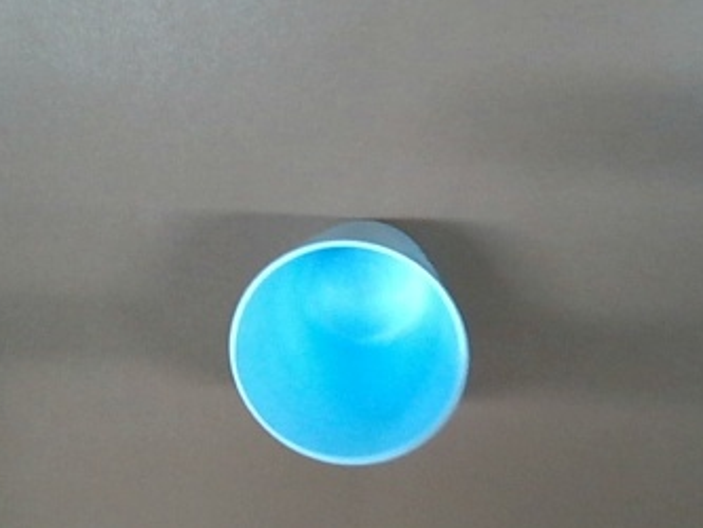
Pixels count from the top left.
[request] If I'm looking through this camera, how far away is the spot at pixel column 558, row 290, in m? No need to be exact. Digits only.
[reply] 0.34
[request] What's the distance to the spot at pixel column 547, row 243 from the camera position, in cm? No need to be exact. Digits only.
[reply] 33
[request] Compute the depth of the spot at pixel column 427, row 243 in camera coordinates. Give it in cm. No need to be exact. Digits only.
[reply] 34
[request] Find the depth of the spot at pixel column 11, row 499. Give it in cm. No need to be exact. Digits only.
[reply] 38
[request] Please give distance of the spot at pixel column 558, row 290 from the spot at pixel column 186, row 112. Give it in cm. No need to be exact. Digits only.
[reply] 17
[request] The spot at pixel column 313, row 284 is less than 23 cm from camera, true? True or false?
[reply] false
